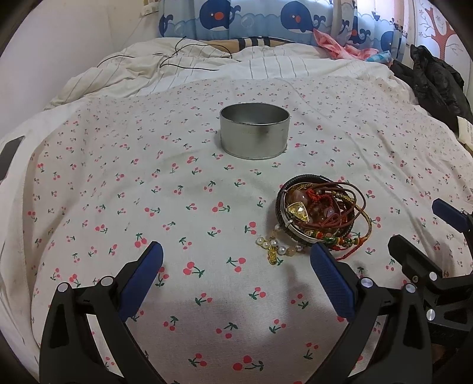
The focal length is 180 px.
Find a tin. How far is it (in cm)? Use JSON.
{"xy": [254, 134], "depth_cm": 21.0}
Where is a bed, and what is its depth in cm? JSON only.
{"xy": [89, 207], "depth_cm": 19.5}
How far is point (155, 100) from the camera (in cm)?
44.7
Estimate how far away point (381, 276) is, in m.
0.110
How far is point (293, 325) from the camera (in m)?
0.099
